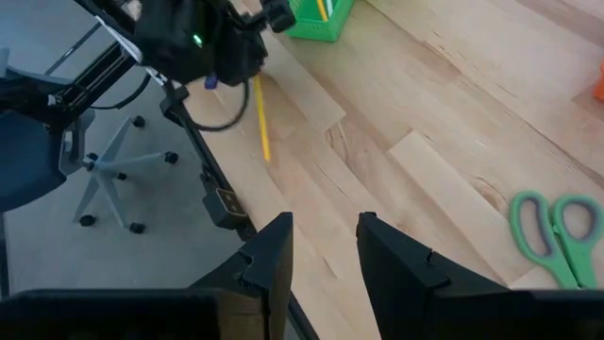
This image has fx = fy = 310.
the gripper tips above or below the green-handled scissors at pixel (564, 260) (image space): above
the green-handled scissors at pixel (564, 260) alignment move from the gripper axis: right 23.9cm / down 12.2cm
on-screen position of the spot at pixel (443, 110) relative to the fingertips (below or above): above
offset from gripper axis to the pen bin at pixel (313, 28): right 0.9cm / up 9.5cm
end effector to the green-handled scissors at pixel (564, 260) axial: 14.3cm
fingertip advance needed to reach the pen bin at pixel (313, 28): 38.9cm
